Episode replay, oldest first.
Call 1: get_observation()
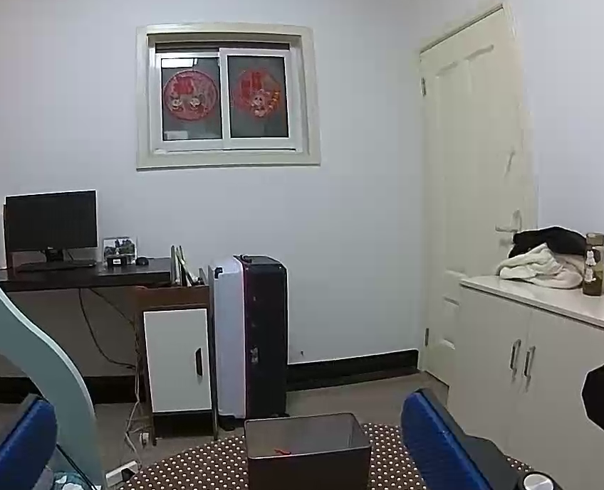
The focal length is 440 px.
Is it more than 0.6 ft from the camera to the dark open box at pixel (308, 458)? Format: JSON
{"result": true}
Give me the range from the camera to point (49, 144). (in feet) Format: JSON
{"result_ft": 6.7}
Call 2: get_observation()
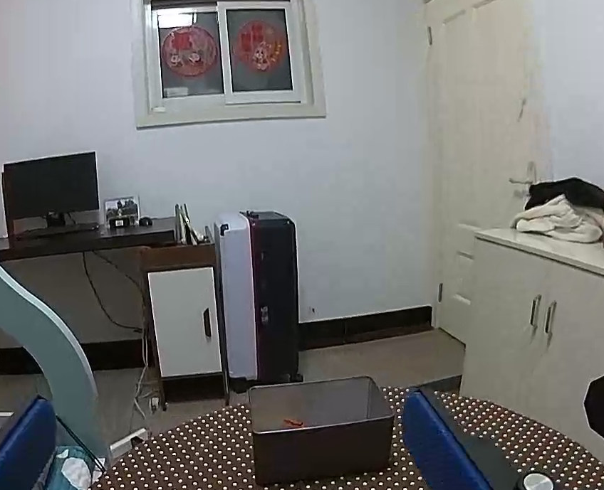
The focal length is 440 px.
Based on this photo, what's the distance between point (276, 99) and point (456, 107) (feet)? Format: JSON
{"result_ft": 3.3}
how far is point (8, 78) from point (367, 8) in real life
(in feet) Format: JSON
{"result_ft": 6.8}
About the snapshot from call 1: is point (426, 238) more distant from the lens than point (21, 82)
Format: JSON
{"result": true}
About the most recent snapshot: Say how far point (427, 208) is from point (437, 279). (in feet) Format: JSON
{"result_ft": 1.5}
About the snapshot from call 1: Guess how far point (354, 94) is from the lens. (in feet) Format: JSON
{"result_ft": 8.3}
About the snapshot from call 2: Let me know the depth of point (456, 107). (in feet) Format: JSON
{"result_ft": 7.4}
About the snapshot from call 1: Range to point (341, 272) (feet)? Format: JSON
{"result_ft": 8.5}
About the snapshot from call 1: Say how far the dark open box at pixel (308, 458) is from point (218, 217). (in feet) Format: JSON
{"result_ft": 6.6}
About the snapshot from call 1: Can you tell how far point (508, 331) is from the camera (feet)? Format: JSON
{"result_ft": 4.3}
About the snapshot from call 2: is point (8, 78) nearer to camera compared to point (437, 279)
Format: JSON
{"result": true}
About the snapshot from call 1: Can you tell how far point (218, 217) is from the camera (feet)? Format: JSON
{"result_ft": 7.7}
